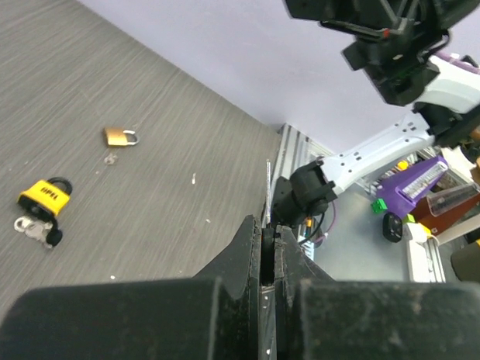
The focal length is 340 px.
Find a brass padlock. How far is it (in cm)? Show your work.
Pixel: (117, 136)
Edge pixels: (105, 137), (137, 137)
Size in pixels = 137 - 105 = 32 px
Actual size ~ 5.5 cm
Distance from the camera = focal length * actual size / size in pixels = 340 * 5.5 / 32 = 58.4 cm
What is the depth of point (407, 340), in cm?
3.7
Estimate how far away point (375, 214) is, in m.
0.936
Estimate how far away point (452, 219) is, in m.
0.979
